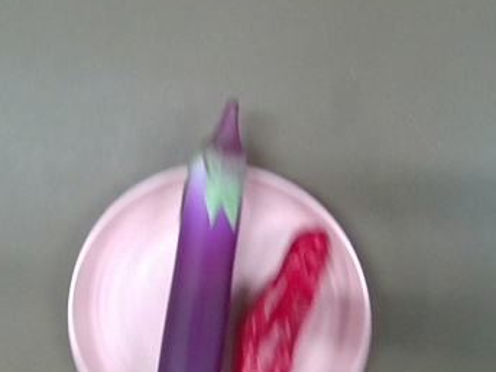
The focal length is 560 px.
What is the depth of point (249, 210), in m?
0.377
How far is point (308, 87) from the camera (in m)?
0.373
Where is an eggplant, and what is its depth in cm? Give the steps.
Location: (194, 335)
Edge pixels: (169, 298), (229, 307)
Span in pixels = √((229 - 169)² + (307 - 298)²) = 61 px
True span ≈ 3.7 cm
Distance = focal length · true span / span in pixels = 560 · 3.7 / 61 = 34.0 cm
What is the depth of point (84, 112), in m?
0.387
